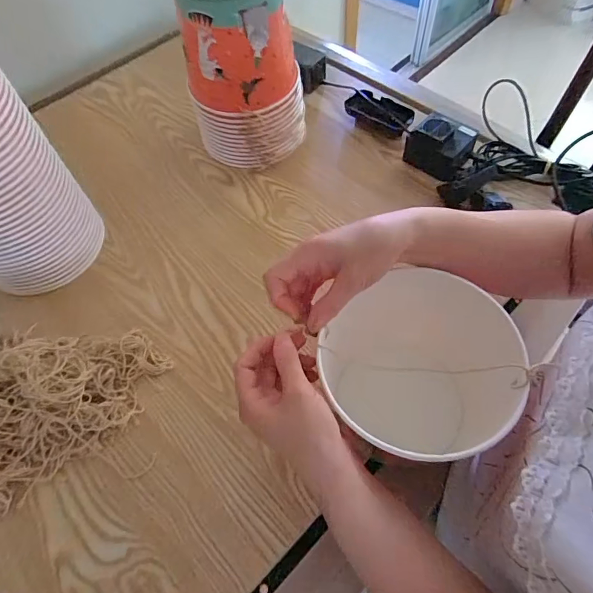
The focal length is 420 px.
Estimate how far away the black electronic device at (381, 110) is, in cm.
67.6
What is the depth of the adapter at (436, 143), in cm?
61.8
